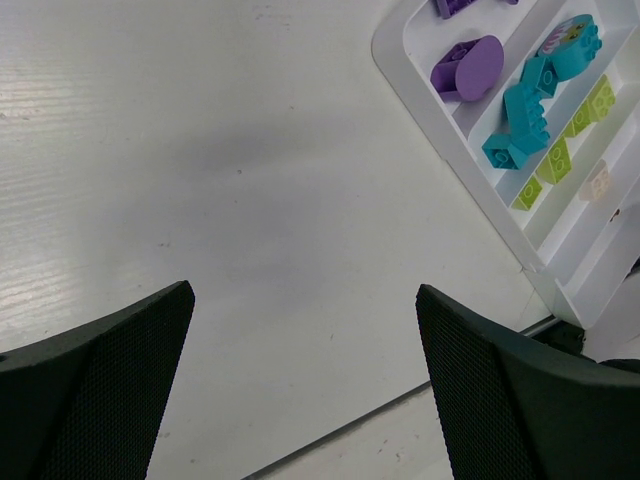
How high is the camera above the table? 29.5cm
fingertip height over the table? 16.7cm
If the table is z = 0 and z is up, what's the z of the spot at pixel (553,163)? 2.4cm
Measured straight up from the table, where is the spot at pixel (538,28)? 2.9cm
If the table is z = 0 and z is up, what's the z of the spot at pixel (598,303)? 3.3cm
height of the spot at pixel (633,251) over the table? 3.3cm
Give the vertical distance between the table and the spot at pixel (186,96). 0.0cm
